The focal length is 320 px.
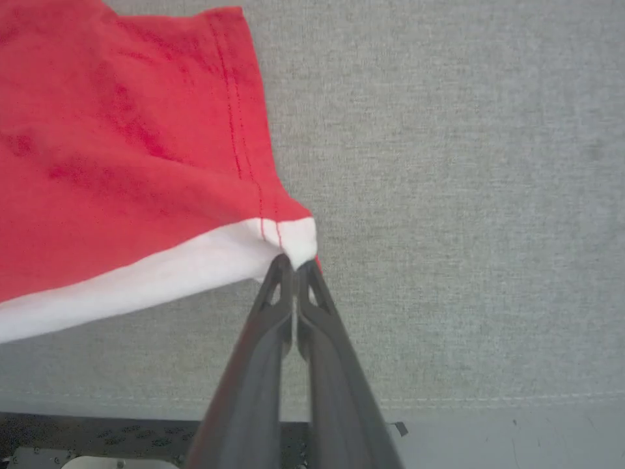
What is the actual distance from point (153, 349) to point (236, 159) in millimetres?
104

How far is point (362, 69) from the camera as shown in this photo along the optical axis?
6.09 inches

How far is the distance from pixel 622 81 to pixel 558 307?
0.111m

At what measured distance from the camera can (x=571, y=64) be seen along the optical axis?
0.520 feet

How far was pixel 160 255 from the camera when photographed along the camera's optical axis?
0.477ft

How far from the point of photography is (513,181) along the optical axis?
0.157m

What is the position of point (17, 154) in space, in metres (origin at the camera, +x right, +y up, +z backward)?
(-0.151, 0.041, -0.148)

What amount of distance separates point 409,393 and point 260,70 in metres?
0.170

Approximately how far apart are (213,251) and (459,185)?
0.118 metres

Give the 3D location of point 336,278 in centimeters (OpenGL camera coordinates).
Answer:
(1.1, -2.1, -15.6)

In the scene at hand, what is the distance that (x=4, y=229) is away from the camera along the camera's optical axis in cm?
14.5

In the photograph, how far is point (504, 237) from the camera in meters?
0.158

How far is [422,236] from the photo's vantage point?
15.7cm

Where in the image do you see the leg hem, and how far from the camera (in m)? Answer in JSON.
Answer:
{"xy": [236, 130], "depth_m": 0.154}

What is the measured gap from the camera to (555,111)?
0.514ft
